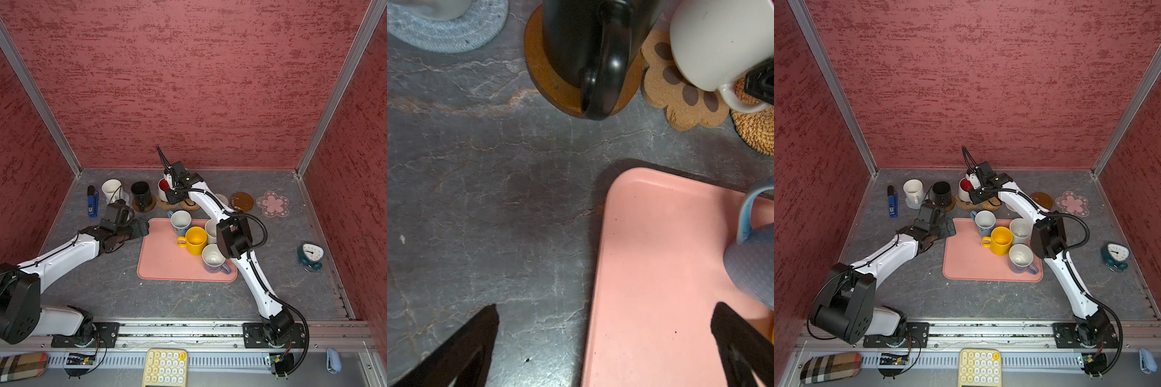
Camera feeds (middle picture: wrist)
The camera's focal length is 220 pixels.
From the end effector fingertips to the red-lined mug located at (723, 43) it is 7.6 inches.
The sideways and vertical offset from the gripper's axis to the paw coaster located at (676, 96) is 3.0 inches right and 2.7 inches up.
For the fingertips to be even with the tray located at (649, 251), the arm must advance 3.5 inches.
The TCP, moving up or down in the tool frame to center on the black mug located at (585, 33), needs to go 4.3 inches up.
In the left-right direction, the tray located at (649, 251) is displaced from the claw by 1.6 inches right.
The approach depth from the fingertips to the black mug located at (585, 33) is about 4.1 inches.
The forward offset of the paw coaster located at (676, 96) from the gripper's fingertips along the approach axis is 7.1 inches.
